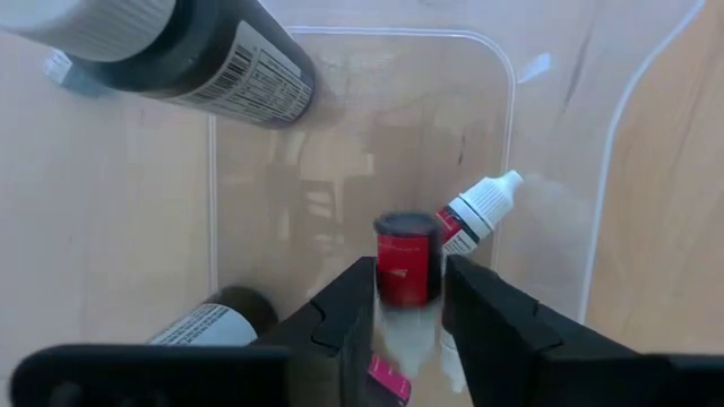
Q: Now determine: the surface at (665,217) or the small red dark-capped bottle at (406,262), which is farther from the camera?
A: The farther one is the surface at (665,217).
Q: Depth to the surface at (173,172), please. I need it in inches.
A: Somewhere near 6.1 in.
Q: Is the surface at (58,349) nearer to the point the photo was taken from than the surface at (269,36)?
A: yes
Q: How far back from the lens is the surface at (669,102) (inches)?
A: I'd estimate 5.4 in.
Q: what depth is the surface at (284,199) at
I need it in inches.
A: Roughly 6.1 in from the viewpoint.
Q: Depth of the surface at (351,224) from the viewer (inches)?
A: About 6.0 in.
